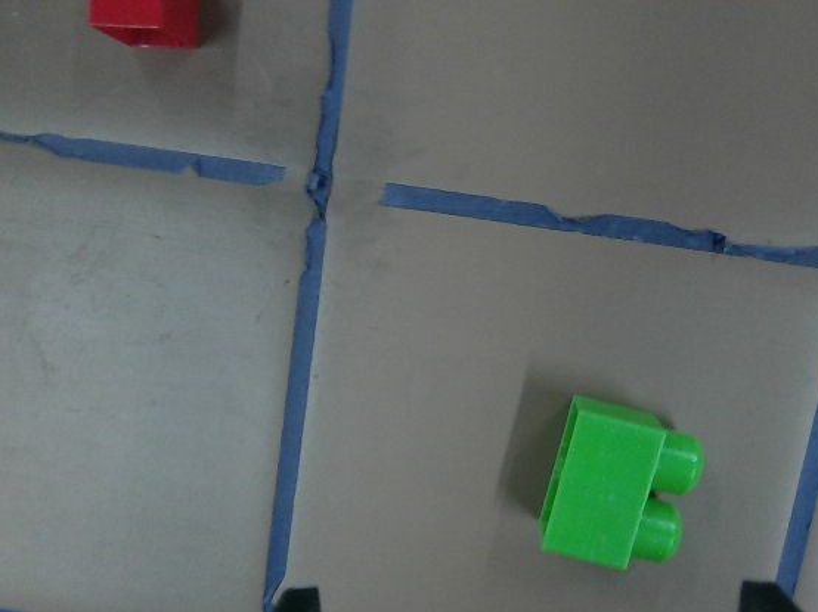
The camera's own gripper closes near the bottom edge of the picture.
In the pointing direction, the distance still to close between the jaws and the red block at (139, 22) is 0.131 meters.
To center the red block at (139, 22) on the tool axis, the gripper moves 0.146 meters to the left and 0.176 meters up.
